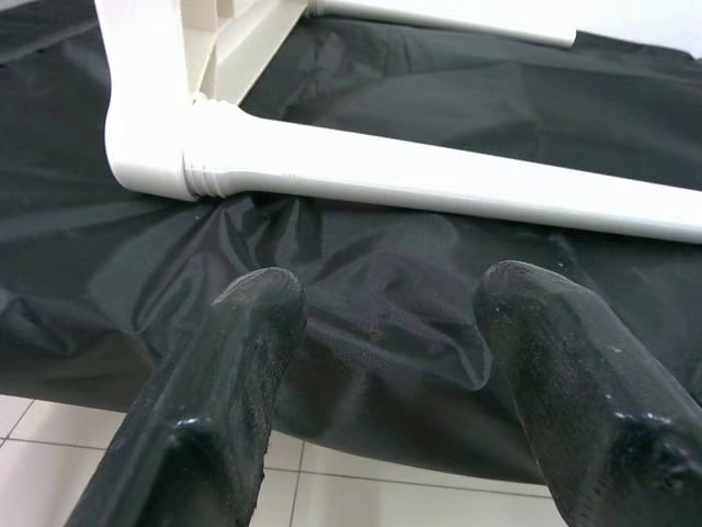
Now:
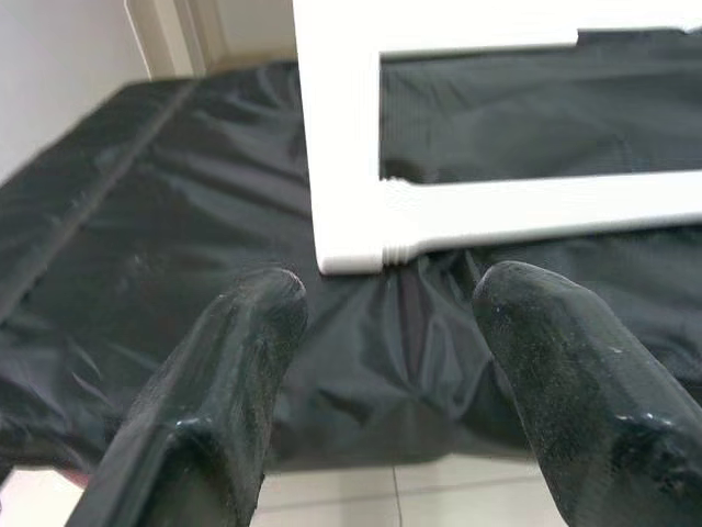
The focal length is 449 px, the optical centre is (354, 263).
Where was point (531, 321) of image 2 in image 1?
on the gripper
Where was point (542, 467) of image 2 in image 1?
on the gripper
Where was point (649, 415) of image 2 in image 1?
on the gripper
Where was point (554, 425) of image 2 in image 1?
on the gripper
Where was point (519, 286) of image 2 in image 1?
on the gripper
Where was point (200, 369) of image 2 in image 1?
on the gripper
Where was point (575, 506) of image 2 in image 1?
on the gripper
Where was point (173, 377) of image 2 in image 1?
on the gripper
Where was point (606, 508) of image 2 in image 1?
on the gripper
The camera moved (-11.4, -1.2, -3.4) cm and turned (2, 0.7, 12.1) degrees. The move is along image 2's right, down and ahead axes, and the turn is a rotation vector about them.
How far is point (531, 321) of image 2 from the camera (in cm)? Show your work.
Same point in image 1: it moves with the camera, so can't triangulate
Depth by eye ~ 7.7 cm
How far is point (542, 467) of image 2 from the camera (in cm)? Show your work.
Same point in image 1: it moves with the camera, so can't triangulate
Depth by eye ~ 7.5 cm
